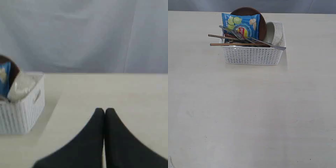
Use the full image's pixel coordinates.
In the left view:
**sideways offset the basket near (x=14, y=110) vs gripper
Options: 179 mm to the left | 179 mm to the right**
179 mm to the left

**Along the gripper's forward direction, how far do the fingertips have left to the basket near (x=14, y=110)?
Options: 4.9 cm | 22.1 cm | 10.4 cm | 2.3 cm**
22.1 cm

